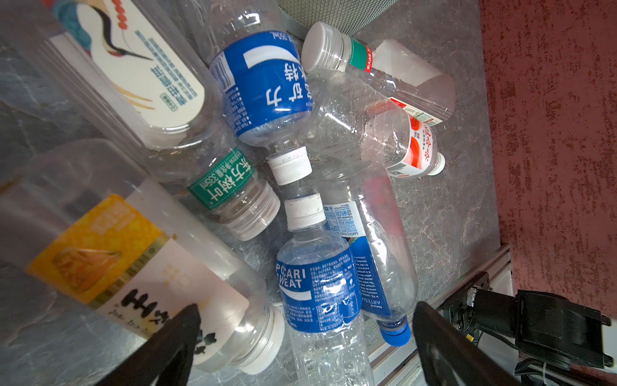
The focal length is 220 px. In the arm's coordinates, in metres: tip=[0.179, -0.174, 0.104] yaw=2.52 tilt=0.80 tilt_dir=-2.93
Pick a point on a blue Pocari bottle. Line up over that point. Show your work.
Blue Pocari bottle: at (316, 267)
Spot straight below the gripper: (259, 287)
Error right in the picture ≈ 0.039 m
Error up in the picture ≈ 0.007 m
Picture right, in the arm's axes = (cos(yaw), sin(yaw)) = (cos(2.52), sin(2.52)) = (-0.813, 0.582)
Picture up, in the arm's axes = (-sin(yaw), cos(yaw)) = (-0.582, -0.813)
Move = error right × picture right + error up × picture up = 0.039 × (-0.813, 0.582) + 0.007 × (-0.582, -0.813) = (-0.036, 0.017) m
Target = tip + move = (0.179, -0.174) + (-0.036, 0.017) = (0.143, -0.157) m
Distance to move = √((-0.036)² + 0.017²) = 0.040 m
Already lined up (within 0.02 m)? 0.040 ≥ 0.02, so no
